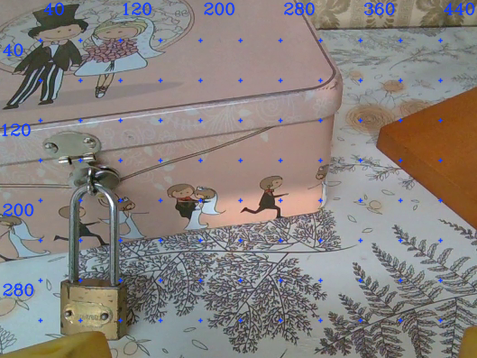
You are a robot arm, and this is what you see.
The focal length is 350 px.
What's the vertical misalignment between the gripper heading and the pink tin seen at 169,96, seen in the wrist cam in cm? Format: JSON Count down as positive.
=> {"down_cm": -5.3}
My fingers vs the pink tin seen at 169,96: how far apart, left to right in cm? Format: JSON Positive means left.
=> {"left_cm": 4.9}
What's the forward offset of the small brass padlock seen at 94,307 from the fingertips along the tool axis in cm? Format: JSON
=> {"value_cm": 5.9}
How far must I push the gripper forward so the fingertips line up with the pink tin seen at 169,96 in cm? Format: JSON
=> {"value_cm": 9.2}
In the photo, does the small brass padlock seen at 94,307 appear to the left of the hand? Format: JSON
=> {"value": true}
